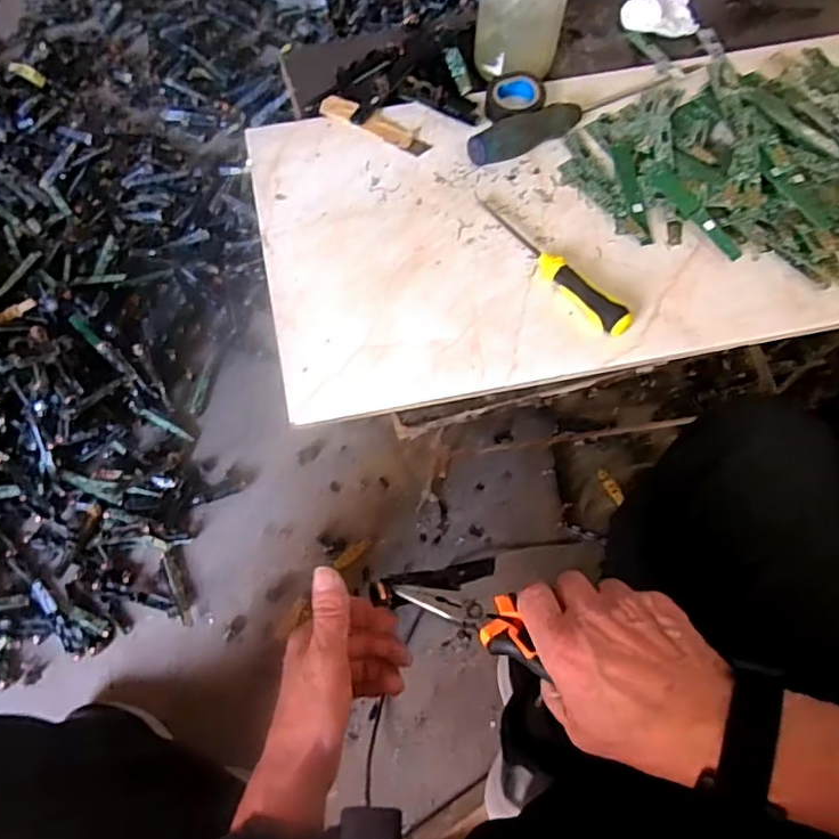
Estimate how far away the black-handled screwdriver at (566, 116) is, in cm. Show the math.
Edge pixels: (468, 158), (671, 77)
Real size across the view ≈ 19.2 cm
Size in pixels = sqrt((671 - 468)^2 + (158 - 77)^2) = 219 px
Focal length ≈ 650 px
Depth = focal length * real size / size in pixels = 650 * 19.2 / 219 = 57.0 cm
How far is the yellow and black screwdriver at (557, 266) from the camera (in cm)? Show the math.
Edge pixels: (478, 203), (633, 322)
Real size across the view ≈ 15.3 cm
Size in pixels = sqrt((633 - 478)^2 + (322 - 203)^2) = 195 px
Depth = focal length * real size / size in pixels = 650 * 15.3 / 195 = 51.0 cm
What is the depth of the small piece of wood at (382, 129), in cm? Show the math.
Edge pixels: (321, 101), (430, 148)
Real size across the view ≈ 10.7 cm
Size in pixels = sqrt((430 - 321)^2 + (148 - 101)^2) = 119 px
Depth = focal length * real size / size in pixels = 650 * 10.7 / 119 = 58.4 cm
